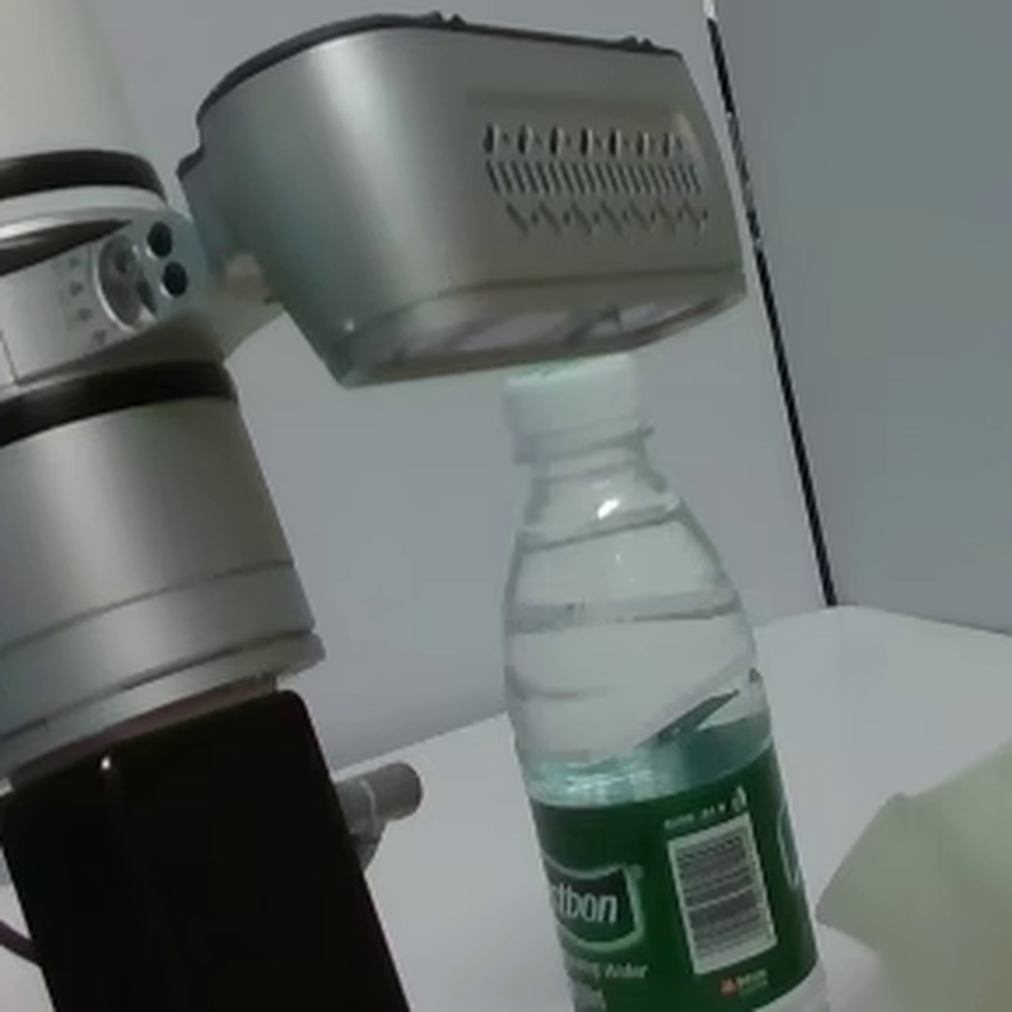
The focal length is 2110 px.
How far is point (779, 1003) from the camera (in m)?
0.492
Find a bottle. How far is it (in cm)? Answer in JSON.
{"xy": [635, 688], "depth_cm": 48.1}
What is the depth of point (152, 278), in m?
0.311
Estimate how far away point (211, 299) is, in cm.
31.2
